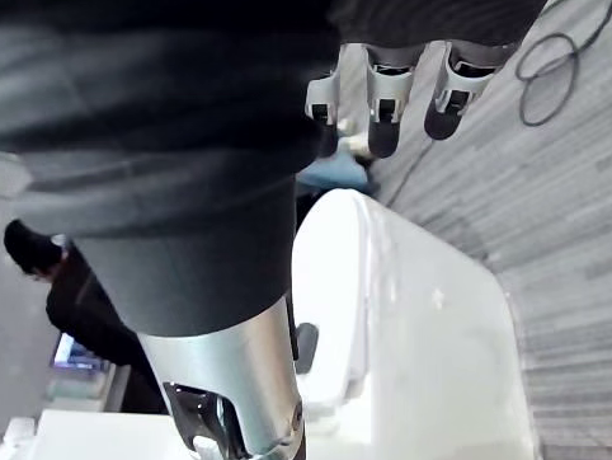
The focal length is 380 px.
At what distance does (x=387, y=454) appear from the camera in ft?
1.623

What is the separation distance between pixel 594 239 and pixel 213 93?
85.5cm

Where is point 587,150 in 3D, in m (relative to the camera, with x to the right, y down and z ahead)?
(0.567, -0.160, 0.752)

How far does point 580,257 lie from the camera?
0.710 meters

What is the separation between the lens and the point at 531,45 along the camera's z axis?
0.968 meters

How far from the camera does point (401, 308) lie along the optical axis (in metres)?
0.621

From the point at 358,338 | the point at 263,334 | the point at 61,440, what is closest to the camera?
the point at 263,334

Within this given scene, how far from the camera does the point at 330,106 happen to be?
14.7cm

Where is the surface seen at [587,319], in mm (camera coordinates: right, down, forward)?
(511, 163, 672)

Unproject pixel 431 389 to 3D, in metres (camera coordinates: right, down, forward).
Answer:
(0.192, 0.244, 0.576)

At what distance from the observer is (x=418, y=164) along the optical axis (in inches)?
52.66

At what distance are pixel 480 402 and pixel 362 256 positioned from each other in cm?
31.4

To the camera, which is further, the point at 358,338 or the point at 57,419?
the point at 358,338

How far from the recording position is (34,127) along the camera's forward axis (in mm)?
40

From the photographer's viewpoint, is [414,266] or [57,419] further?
[414,266]

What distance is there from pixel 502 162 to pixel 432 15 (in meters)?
1.022

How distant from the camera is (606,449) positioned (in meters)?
0.592

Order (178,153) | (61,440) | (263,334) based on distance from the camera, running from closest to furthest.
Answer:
(178,153), (263,334), (61,440)

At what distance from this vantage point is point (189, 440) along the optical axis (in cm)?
9.5

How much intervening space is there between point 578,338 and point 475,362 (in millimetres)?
201

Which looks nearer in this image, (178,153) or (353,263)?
(178,153)

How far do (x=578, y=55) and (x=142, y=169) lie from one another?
1062 millimetres

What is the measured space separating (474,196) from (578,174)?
28.2 centimetres
